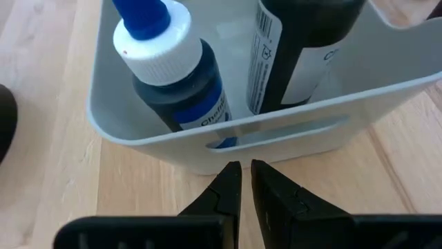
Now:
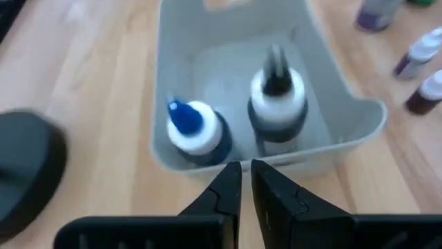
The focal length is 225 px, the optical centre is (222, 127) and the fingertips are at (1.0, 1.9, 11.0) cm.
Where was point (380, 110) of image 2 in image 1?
out of view
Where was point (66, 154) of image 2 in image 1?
[17, 118]
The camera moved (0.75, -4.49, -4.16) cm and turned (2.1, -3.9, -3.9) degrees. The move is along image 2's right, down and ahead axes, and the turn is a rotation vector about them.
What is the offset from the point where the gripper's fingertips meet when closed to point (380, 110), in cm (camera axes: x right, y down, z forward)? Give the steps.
In image 1: out of view, so can't triangulate
Estimated depth ≈ 12.6 cm
Right of the camera = (x - centre x) · depth / focal length = (380 - 222) · 12.6 / 225 = 8.8 cm
Down from the camera = (y - centre y) · depth / focal length = (110 - 127) · 12.6 / 225 = -1.0 cm
Offset = (right, down, depth) - fingertips = (8.8, -1.0, 12.6) - (1.0, 1.9, 11.0) = (7.8, -2.9, 1.6) cm
If I closed now, would that point be between the fingertips? no
